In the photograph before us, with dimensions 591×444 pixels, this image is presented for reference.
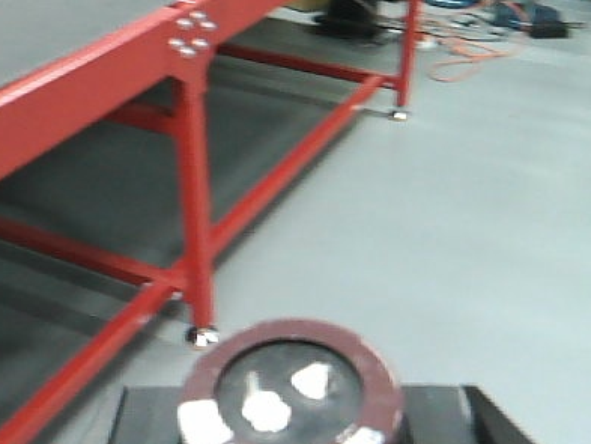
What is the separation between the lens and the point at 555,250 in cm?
196.0

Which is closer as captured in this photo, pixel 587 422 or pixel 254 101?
pixel 587 422

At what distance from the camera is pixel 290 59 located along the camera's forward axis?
2712 mm

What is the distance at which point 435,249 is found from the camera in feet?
6.432

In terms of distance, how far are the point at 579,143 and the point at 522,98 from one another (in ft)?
1.203

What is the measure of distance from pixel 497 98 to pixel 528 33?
2.315 ft

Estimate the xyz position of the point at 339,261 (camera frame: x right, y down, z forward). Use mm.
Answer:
(112, 101, 1906)

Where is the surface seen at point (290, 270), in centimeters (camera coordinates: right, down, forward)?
(-1.2, 12.2, 187.4)

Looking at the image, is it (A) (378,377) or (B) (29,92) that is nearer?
(A) (378,377)

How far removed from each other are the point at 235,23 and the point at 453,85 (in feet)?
5.188

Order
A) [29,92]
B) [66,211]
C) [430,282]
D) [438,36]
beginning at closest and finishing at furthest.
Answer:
[29,92], [430,282], [66,211], [438,36]

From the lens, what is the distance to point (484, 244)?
1976 mm

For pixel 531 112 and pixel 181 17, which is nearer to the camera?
pixel 181 17

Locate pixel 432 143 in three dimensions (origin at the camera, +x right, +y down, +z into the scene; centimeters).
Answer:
(44.9, -25.7, 245.2)

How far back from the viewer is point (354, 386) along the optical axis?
0.341ft

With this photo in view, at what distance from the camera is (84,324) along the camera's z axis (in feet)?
5.587

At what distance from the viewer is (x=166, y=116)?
1.383 m

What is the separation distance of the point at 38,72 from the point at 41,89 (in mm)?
37

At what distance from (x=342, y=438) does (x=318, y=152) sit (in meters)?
2.307

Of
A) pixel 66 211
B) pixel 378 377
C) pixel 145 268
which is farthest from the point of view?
pixel 66 211

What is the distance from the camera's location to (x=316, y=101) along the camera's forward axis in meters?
2.714

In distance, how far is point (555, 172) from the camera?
2302 millimetres

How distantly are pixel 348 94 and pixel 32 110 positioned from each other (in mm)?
1873
